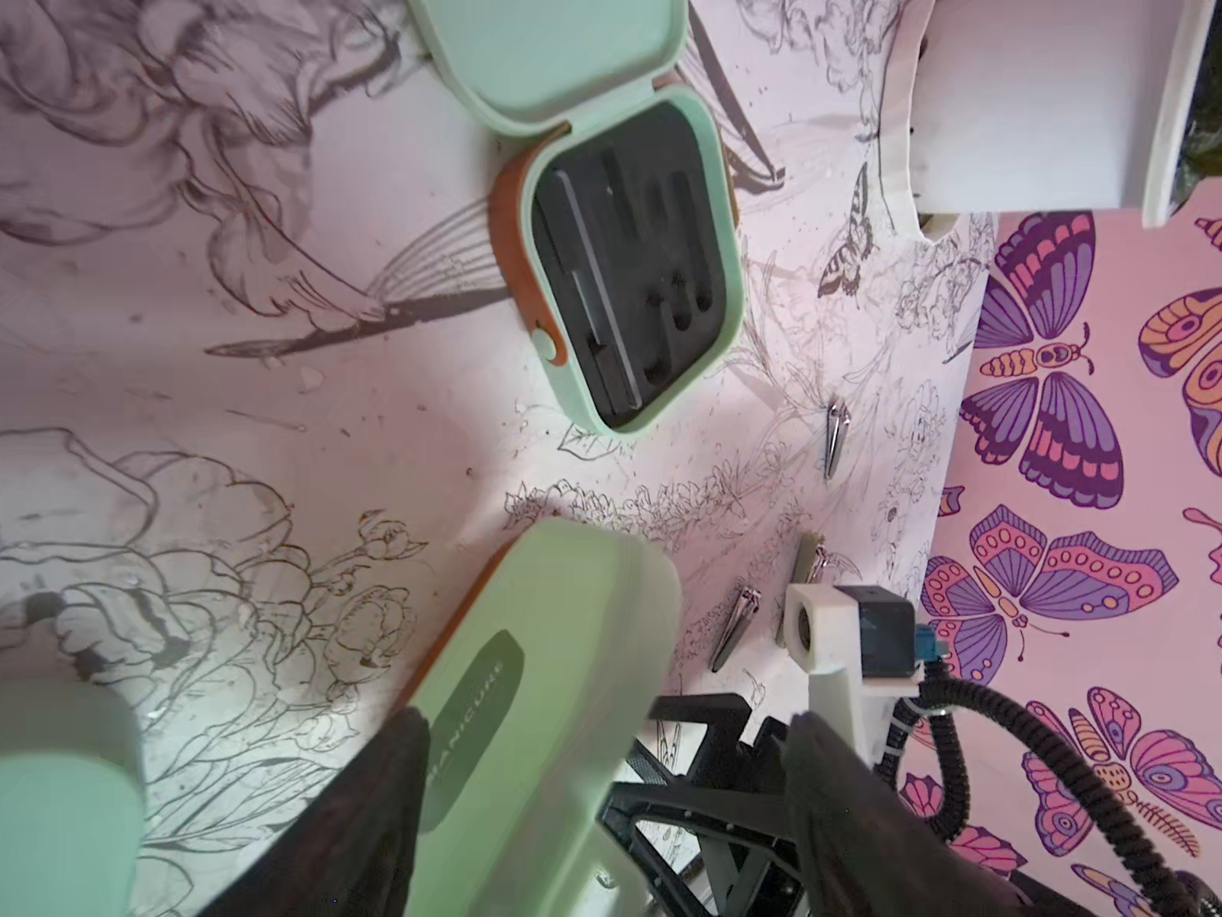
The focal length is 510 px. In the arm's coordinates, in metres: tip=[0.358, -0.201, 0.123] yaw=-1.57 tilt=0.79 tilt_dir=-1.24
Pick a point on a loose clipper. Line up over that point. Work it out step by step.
Loose clipper: pixel (837, 429)
Spot straight below the gripper: (391, 556)
Gap right in the picture: about 0.311 m
Gap up in the picture: about -0.002 m
Picture right, in the arm's axes = (cos(yaw), sin(yaw)) = (cos(-1.57), sin(-1.57)) = (0.001, -1.000)
Picture up, in the arm's axes = (-sin(yaw), cos(yaw)) = (1.000, 0.001)
Move = gap right * picture right + gap up * picture up = 0.311 * (0.001, -1.000) + (-0.002) * (1.000, 0.001) = (-0.002, -0.311) m
New position = tip + move = (0.358, -0.201) + (-0.002, -0.311) = (0.356, -0.512) m
Length of the move = sqrt((-0.002)^2 + (-0.311)^2) = 0.311 m
Lined up to begin with (within 0.02 m)? 0.311 >= 0.02, so no
